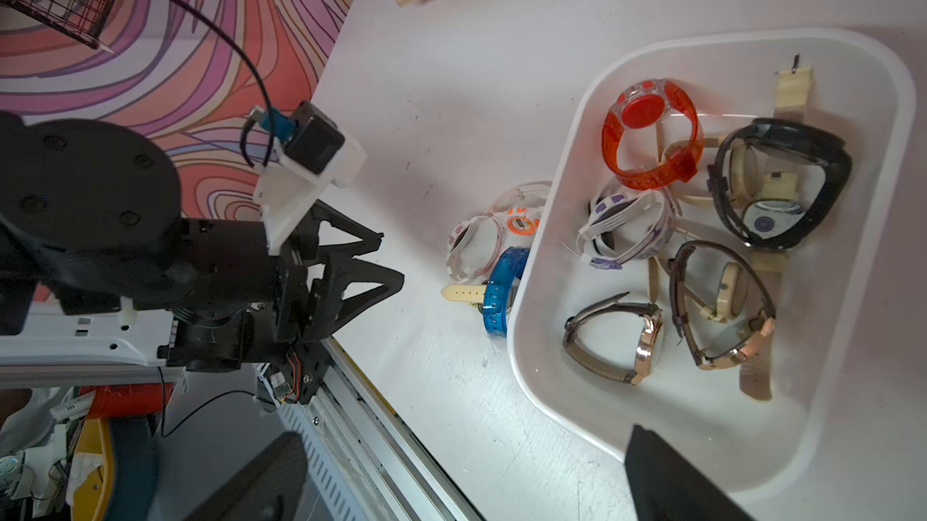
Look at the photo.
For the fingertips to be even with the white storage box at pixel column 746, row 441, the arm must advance 8 centimeters.
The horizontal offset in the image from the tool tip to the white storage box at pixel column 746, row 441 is 16 centimeters to the right.
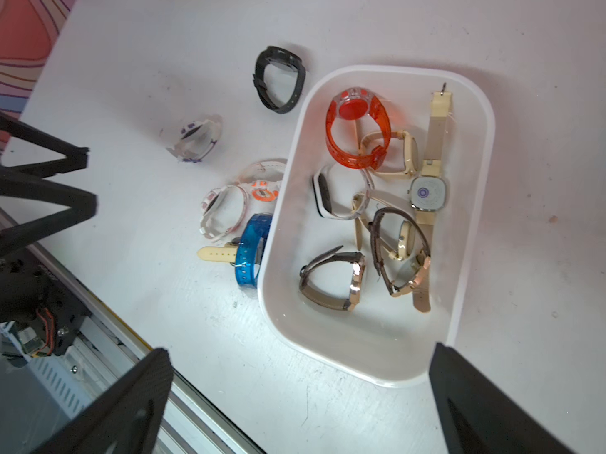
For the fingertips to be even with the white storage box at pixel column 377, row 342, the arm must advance 12 centimeters.
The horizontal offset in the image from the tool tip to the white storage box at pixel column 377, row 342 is 7 centimeters to the right.
